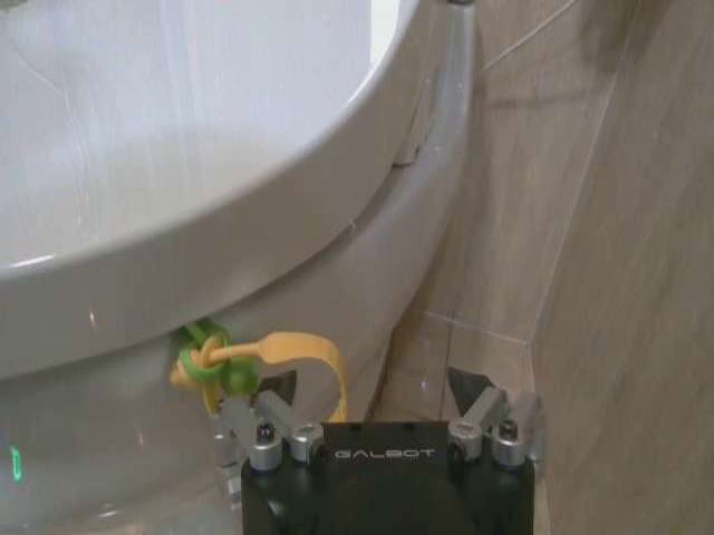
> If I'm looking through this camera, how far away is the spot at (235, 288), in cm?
20.6 cm from the camera.
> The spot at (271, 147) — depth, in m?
It's roughly 0.209 m from the lens.
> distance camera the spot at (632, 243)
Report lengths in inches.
Close to 18.8 in.
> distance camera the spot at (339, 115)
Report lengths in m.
0.234 m, roughly.
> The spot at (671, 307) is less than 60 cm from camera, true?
Yes
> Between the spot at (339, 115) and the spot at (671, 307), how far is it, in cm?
Estimated: 38.4 cm.
